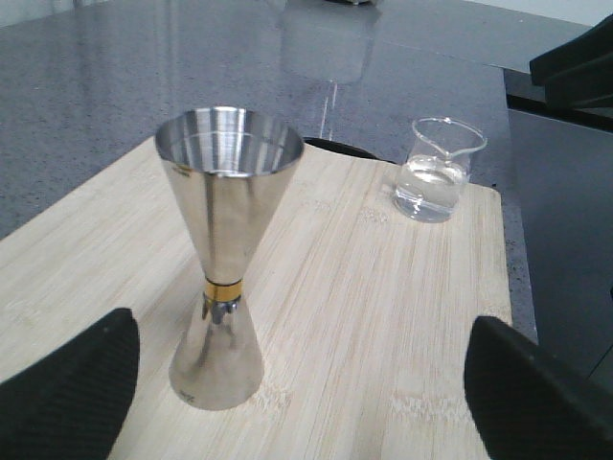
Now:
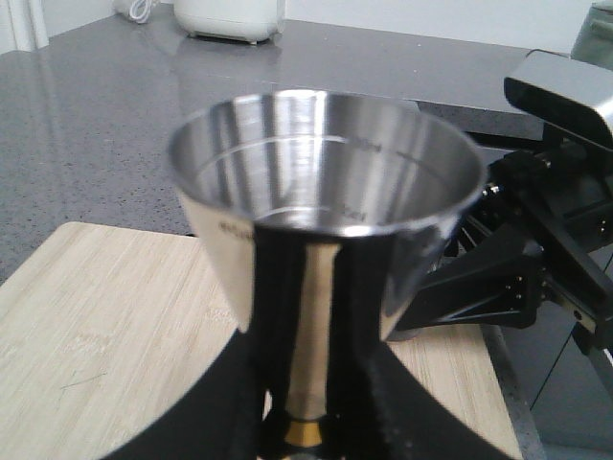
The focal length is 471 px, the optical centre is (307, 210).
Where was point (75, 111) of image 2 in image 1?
[197, 42]
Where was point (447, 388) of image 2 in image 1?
[462, 255]
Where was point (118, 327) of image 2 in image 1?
hidden
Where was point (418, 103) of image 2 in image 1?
[503, 70]
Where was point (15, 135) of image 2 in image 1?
[152, 53]
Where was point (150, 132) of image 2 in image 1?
[256, 64]
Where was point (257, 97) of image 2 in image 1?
moved
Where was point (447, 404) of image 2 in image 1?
[459, 263]
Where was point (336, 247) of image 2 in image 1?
moved
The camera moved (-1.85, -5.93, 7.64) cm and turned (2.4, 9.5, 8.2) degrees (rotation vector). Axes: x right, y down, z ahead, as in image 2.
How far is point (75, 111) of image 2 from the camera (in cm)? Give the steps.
In image 1: (197, 42)
Lens distortion: small
With the camera's turn undone = (197, 42) rotated by (-2.4, -9.5, -8.2) degrees = (90, 79)
Parallax in y = 79 - 111 = -32 px
Pixels from centre = 79 - 210 = -131 px
Depth = (focal length · move down - pixels from centre · move ahead) / parallax = (471 · (-5.93) - (-131) · 7.64) / (-32) = (-2793.03 - (-1000.84)) / (-32) = -1792.19 / (-32) = 56.0 cm
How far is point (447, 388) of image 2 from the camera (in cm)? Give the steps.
In image 1: (462, 255)
Lens distortion: small
With the camera's turn undone = (462, 255) rotated by (-2.4, -9.5, -8.2) degrees = (386, 256)
Parallax in y = 256 - 388 = -132 px
Pixels from centre = 256 - 210 = 46 px
Depth = (focal length · move down - pixels from centre · move ahead) / parallax = (471 · (-5.93) - 46 · 7.64) / (-132) = (-2793.03 - 351.44) / (-132) = -3144.47 / (-132) = 23.8 cm
